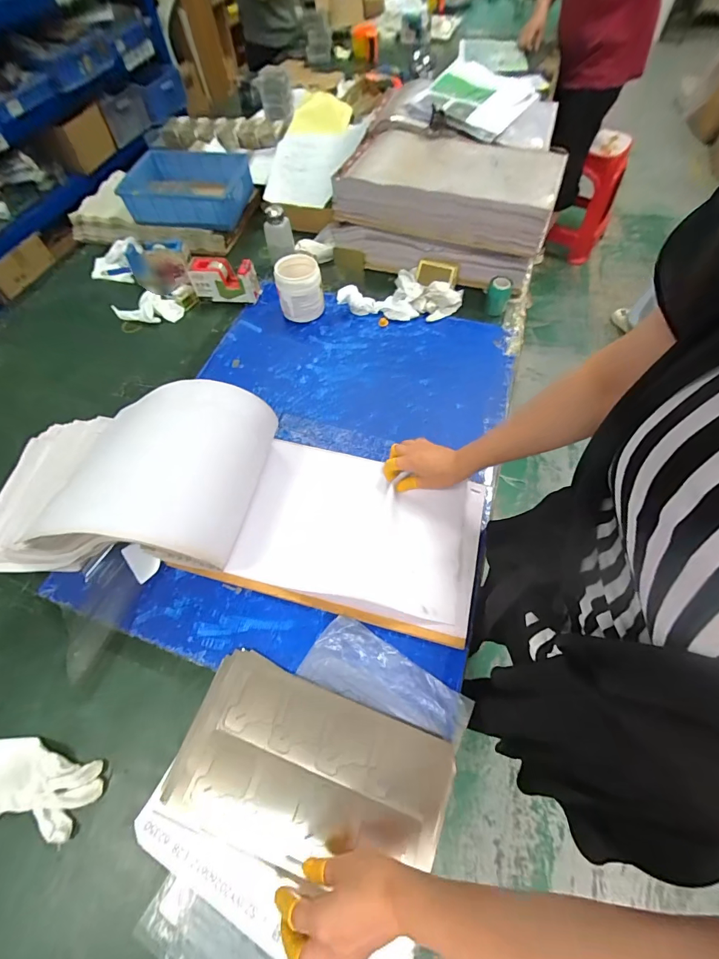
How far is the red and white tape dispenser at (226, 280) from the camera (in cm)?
87.4
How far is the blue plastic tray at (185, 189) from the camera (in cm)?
92.8
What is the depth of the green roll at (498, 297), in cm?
85.8
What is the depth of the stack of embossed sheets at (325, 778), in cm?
46.7
